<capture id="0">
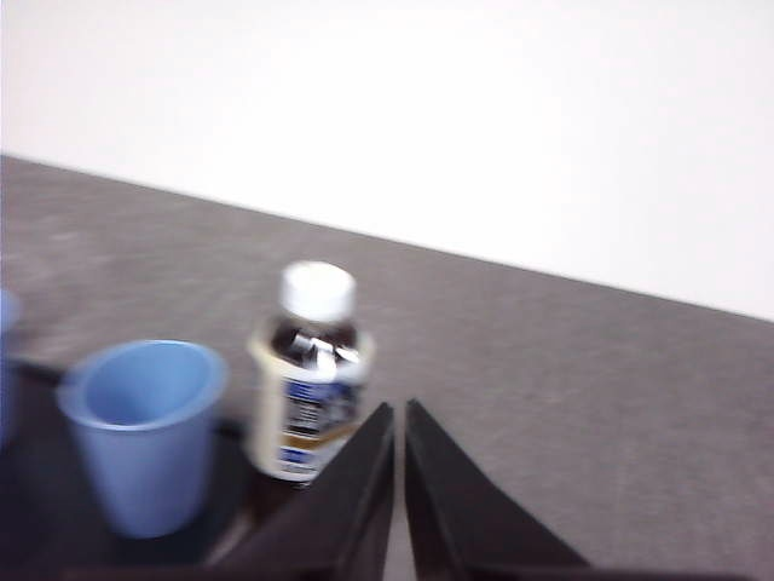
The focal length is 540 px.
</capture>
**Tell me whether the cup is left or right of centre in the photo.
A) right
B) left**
B

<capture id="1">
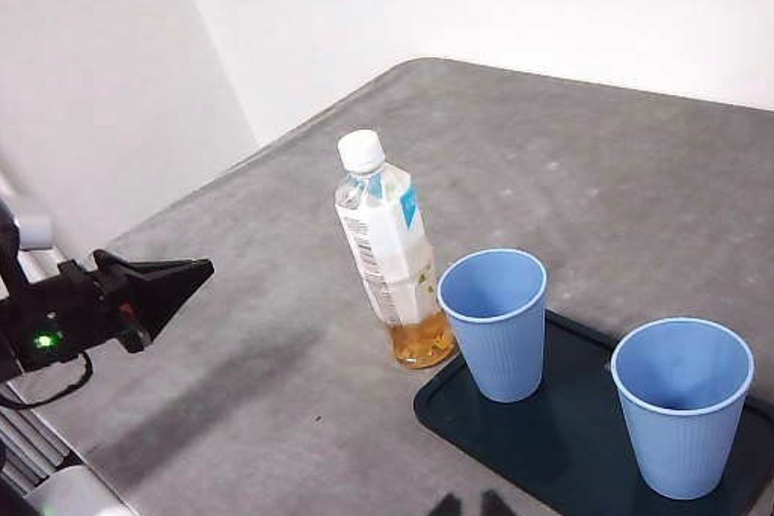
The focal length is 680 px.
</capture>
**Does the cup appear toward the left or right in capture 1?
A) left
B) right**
B

